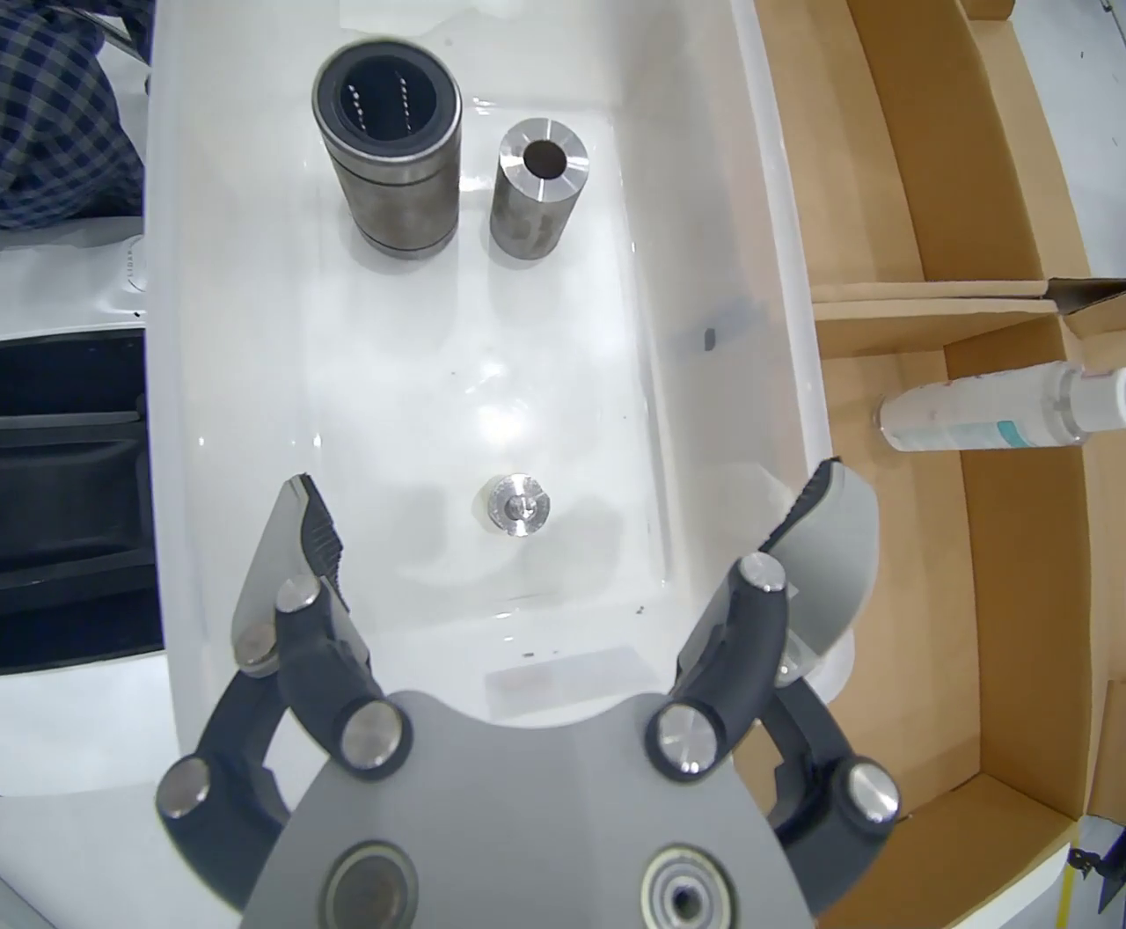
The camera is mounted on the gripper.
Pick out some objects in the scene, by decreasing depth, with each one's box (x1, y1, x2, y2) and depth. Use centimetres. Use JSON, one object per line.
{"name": "small metal cylinder", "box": [490, 118, 589, 260], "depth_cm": 18.0}
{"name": "white plastic bin", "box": [147, 0, 830, 750], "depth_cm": 17.3}
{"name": "small metal cylinder", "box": [486, 473, 551, 538], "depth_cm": 16.7}
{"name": "small metal cylinder", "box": [312, 39, 462, 259], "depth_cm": 16.5}

